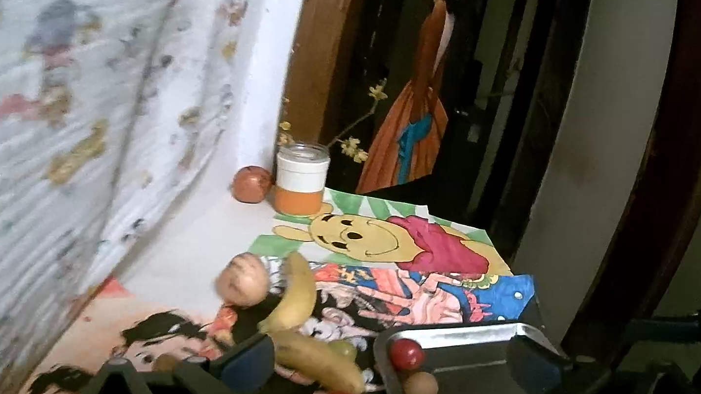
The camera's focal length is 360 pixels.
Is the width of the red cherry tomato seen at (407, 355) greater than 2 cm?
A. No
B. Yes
B
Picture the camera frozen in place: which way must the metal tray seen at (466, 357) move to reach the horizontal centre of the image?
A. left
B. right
A
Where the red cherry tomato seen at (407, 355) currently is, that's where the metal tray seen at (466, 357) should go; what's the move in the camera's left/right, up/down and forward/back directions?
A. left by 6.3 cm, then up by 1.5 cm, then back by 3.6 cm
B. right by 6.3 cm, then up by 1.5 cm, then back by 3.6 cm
A
